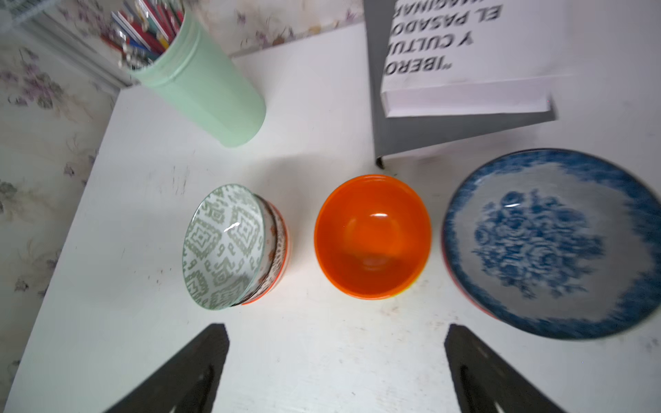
Prompt: Looking at the image, is the glossy blue-floral bowl at (552, 233) situated on the gripper's left or right? Reply in plain English.
Response: The answer is right.

Prompt: Sideways, where's the plain orange bowl at (373, 228) compared to the fingertips? [cm] Reply in plain English.
Response: Something like 4.6cm to the right.

Prompt: If the gripper moves 20cm in the direction it points, is it still short of the glossy blue-floral bowl at (552, 233), or not?
Response: no

Prompt: How far is it, along the gripper's heading, from the fingertips to the plain orange bowl at (373, 228)? [cm] Reply in plain English.
Response: Looks like 16.6cm.

